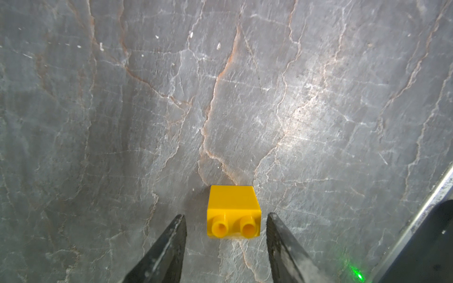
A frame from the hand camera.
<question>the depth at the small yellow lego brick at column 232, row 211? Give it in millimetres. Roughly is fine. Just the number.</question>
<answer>88</answer>
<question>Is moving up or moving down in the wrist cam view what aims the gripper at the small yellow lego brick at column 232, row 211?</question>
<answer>up</answer>
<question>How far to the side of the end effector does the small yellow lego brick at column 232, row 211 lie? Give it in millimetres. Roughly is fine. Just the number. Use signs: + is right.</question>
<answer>4</answer>
